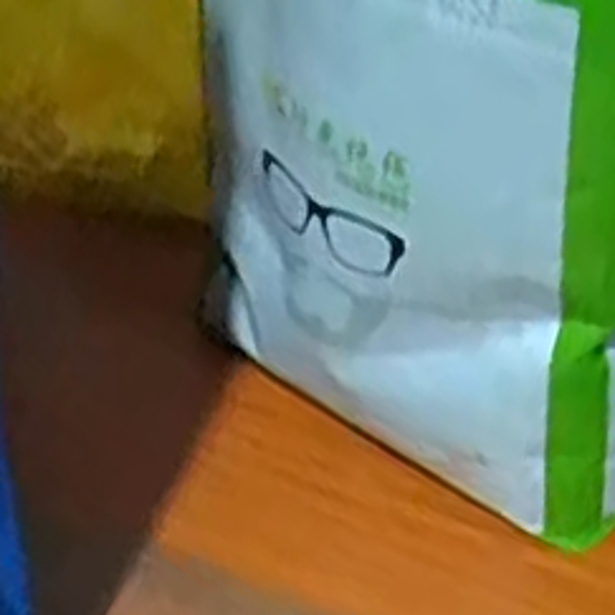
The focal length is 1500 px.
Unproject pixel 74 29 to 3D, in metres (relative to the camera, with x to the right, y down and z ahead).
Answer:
(-0.111, -0.133, 0.726)

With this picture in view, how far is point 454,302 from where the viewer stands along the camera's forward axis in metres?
0.504

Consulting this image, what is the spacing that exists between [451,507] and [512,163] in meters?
0.171

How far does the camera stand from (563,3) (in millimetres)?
400

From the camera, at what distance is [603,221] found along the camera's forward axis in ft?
1.519

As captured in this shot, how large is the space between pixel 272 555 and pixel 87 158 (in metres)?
0.240

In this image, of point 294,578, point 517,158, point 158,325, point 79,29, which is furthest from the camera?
point 79,29

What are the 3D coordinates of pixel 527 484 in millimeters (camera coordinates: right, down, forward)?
(81, 65, 545)

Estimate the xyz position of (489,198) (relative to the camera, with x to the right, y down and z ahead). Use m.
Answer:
(0.057, -0.034, 0.462)

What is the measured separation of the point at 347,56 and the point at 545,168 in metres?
0.071

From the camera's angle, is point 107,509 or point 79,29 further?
point 79,29

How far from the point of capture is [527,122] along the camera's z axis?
43.2 centimetres

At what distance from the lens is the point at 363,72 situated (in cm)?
46.1

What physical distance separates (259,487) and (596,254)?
18.0 cm

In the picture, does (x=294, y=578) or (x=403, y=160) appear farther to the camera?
(x=294, y=578)

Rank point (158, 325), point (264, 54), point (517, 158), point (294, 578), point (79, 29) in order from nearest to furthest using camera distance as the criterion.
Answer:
point (517, 158)
point (264, 54)
point (294, 578)
point (158, 325)
point (79, 29)

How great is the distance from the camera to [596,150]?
0.441m

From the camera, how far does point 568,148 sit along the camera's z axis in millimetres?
439

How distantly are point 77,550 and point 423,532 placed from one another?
0.152 m

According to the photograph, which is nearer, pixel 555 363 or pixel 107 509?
pixel 555 363

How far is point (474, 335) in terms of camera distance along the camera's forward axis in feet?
1.679

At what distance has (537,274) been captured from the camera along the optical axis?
48.1cm

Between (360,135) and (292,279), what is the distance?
86 millimetres
